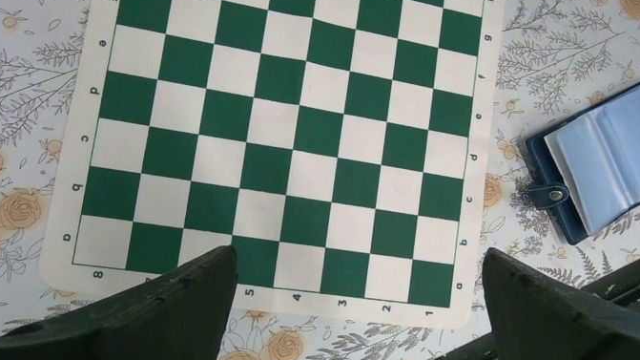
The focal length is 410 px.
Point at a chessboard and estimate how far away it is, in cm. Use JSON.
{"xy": [278, 130], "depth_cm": 33.0}
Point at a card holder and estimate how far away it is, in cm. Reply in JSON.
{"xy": [609, 157], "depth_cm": 36.8}
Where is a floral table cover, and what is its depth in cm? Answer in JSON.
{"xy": [609, 28], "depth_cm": 39.1}
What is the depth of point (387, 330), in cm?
33.9
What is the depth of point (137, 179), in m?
0.31
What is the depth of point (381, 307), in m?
0.34
